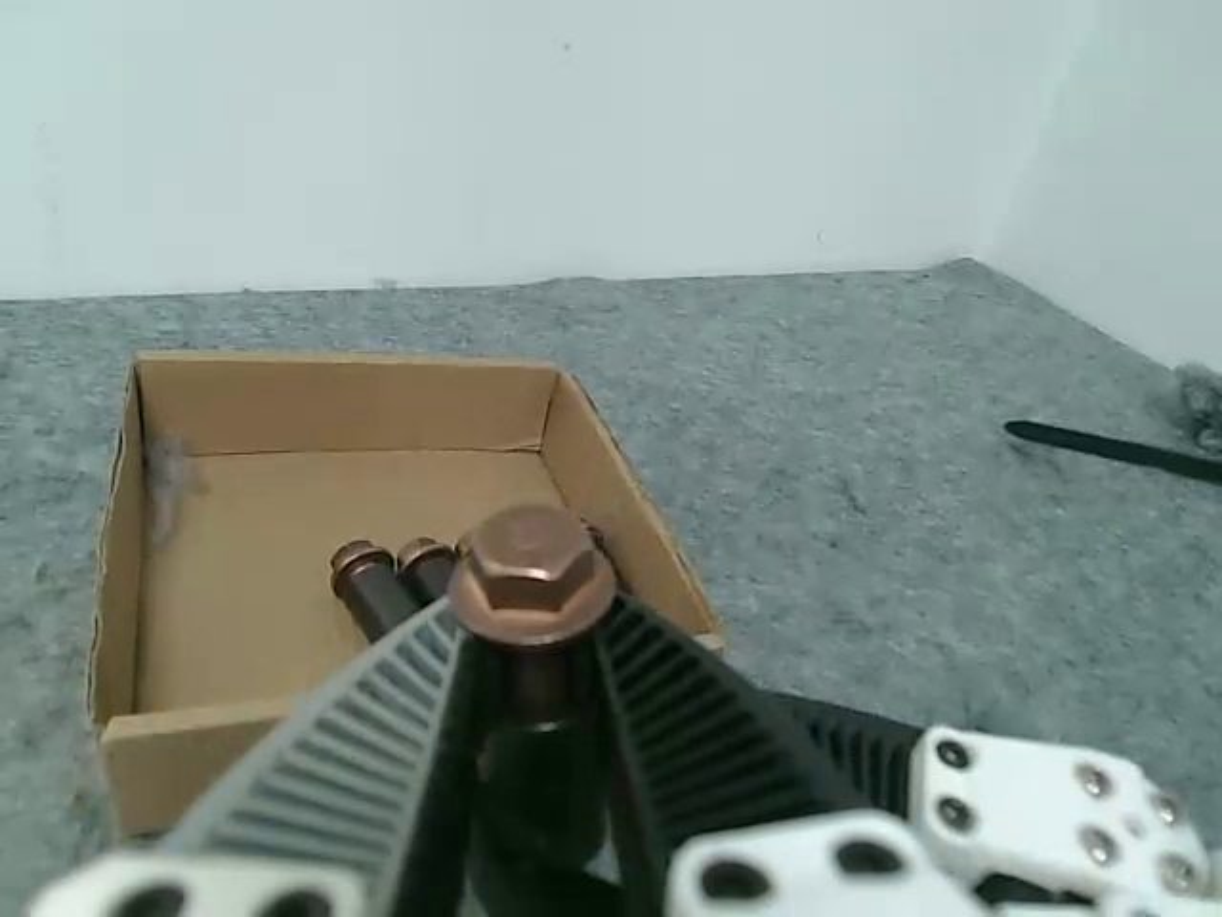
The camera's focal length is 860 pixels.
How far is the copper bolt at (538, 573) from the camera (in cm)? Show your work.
True size ~ 2.1 cm
Opposite edges: (463, 624), (590, 539)
Size in pixels = sqrt((590 - 463)**2 + (624 - 539)**2) = 153 px
Depth = focal length * true size / size in pixels = 860 * 2.1 / 153 = 11.8 cm
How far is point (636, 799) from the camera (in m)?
0.086
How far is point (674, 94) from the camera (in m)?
0.568
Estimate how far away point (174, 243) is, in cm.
48.5
